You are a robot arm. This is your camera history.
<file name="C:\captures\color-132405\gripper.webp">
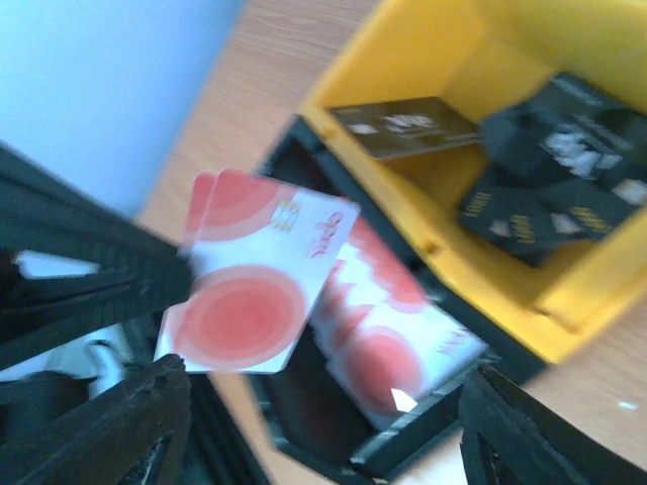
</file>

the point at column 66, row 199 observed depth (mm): 123
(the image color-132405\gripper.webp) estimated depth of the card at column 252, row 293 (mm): 148
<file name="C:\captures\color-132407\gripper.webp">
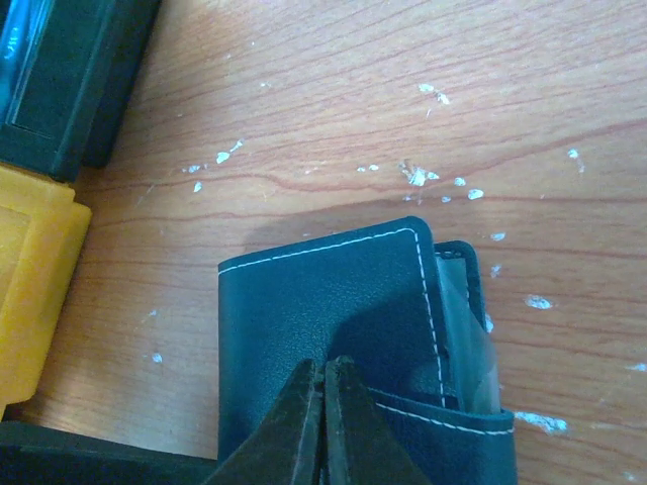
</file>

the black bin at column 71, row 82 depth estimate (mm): 160
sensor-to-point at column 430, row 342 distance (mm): 91
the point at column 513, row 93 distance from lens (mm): 105
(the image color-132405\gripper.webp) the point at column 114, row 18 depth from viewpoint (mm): 453
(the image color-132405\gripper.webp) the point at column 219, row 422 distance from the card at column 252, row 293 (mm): 240
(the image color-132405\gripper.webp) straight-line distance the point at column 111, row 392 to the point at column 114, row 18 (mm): 519
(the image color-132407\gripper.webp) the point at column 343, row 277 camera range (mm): 104
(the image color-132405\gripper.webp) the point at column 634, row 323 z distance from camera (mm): 177
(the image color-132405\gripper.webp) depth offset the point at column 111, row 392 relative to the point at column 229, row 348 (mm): -87
